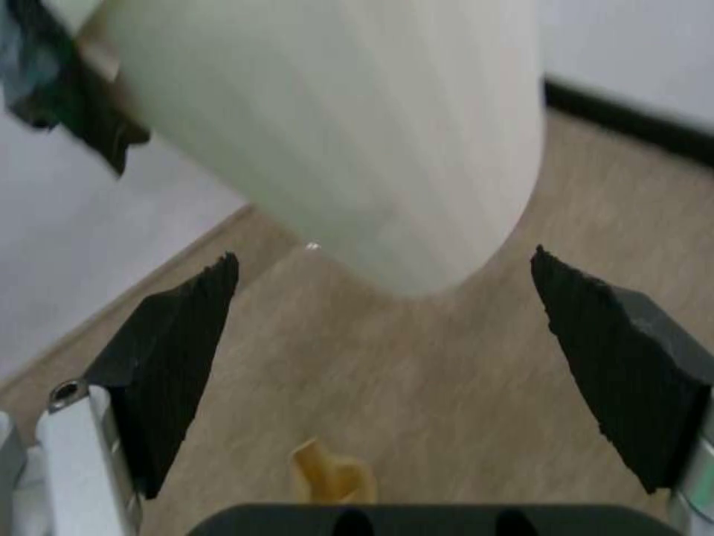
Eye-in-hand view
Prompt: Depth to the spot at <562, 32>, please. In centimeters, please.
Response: 62.5 cm

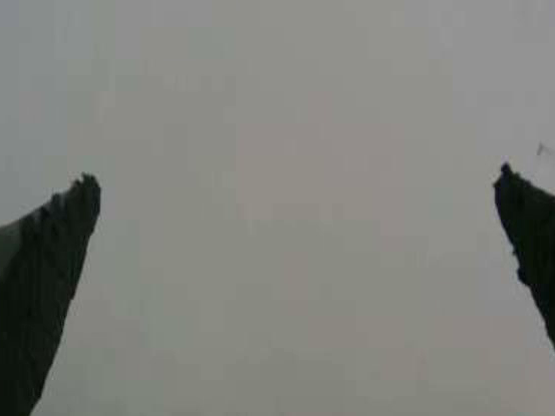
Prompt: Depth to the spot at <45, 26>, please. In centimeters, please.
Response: 69.6 cm

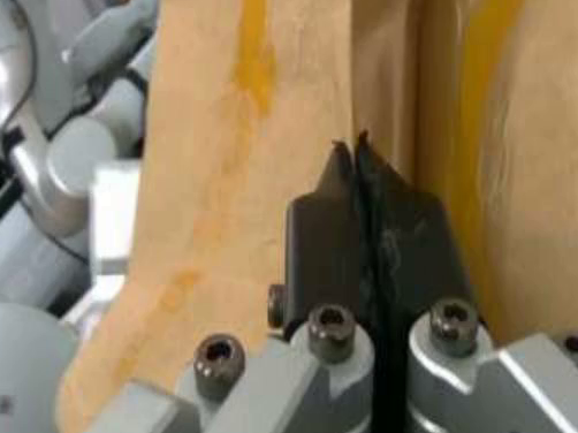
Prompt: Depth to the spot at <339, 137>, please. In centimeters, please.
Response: 14.0 cm

